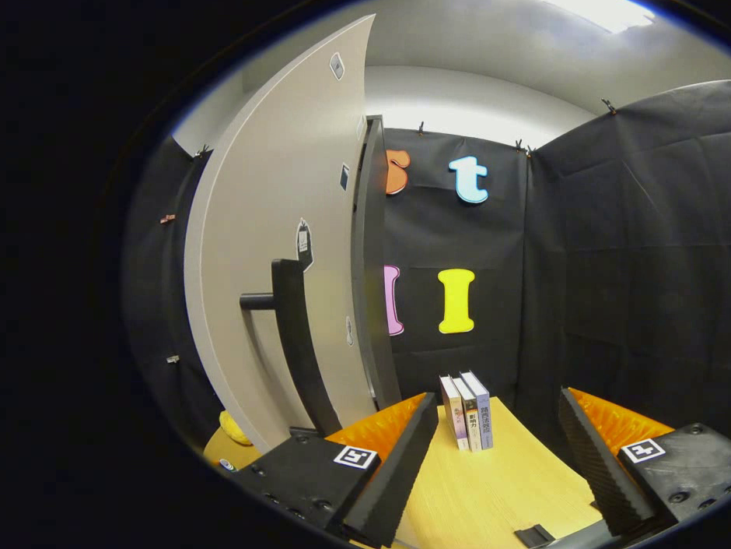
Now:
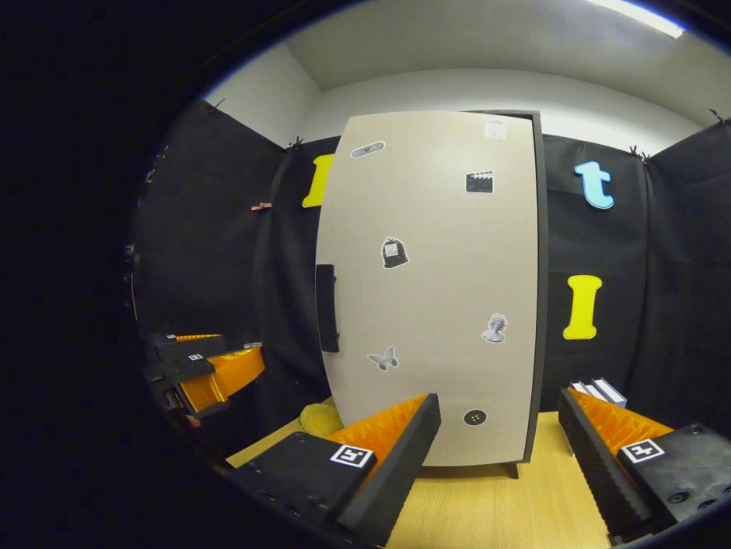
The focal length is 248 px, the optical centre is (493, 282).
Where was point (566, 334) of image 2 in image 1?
[442, 328]
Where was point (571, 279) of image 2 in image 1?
[441, 274]
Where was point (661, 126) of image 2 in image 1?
[554, 118]
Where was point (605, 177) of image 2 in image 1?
[481, 171]
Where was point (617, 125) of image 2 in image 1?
[507, 120]
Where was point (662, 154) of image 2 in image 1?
[547, 146]
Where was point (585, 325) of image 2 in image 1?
[461, 319]
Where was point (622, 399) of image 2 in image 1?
[487, 391]
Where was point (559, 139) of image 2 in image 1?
[440, 135]
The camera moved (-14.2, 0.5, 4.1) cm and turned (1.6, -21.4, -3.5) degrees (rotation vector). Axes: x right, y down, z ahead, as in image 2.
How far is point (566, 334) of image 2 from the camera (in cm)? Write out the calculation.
Match in image 1: (442, 328)
Lens distortion: too large to triangulate
Estimated depth ≈ 94.9 cm
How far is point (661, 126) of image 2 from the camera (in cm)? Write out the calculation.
Match in image 1: (554, 118)
Lens distortion: too large to triangulate
Estimated depth ≈ 103.0 cm
